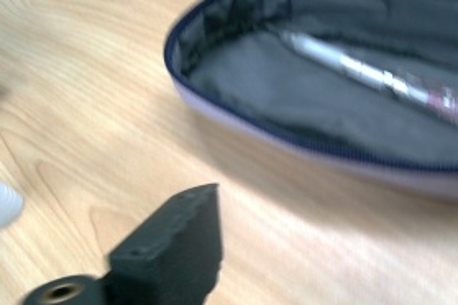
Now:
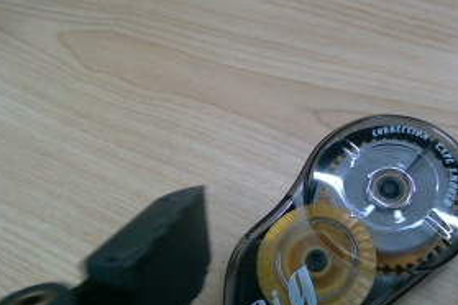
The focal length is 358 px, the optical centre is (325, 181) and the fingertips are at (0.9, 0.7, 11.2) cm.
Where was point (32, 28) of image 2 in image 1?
[73, 196]
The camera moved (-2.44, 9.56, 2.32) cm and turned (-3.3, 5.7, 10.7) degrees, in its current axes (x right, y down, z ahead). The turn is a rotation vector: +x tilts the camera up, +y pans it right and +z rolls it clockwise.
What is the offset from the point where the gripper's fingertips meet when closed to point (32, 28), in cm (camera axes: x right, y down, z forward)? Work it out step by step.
Same point in image 1: (73, 196)
Lens distortion: small
Without the rotation = (73, 196) rotated by (3.3, -5.7, -10.7) degrees = (23, 229)
Shift in y = 229 - 28 = 201 px
Pixels from centre = 229 - 181 = 48 px
Depth = (focal length * move down - pixels from centre * move ahead) / shift = (358 * 9.56 - 48 * 2.32) / 201 = (3422.48 - 111.36) / 201 = 3311.12 / 201 = 16.5 cm
Right of the camera ~ -13.7 cm
Down from the camera ~ -7.1 cm
From the fingertips = (right, down, depth) - fingertips = (-13.7, -7.1, 16.5) - (0.9, 0.7, 11.2) = (-14.6, -7.8, 5.3) cm
If I closed now, would that point be between the fingertips? no
